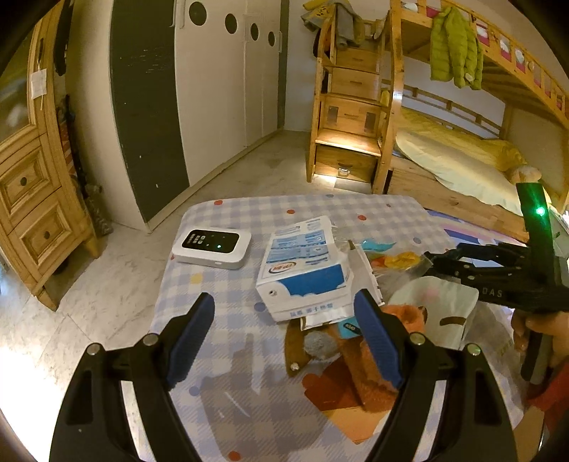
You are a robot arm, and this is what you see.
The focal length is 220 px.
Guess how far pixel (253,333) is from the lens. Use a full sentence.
From the lens, pixel (253,333) is about 7.5 inches away.
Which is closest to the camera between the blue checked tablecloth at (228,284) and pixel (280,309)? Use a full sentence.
Of pixel (280,309) and the blue checked tablecloth at (228,284), the one nearer the lens is pixel (280,309).
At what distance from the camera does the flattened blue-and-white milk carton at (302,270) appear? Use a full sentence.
The distance from the camera to the flattened blue-and-white milk carton at (302,270) is 6.0 inches.
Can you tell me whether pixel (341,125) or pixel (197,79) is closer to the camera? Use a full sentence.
Of pixel (197,79) and pixel (341,125), the one nearer the lens is pixel (197,79).
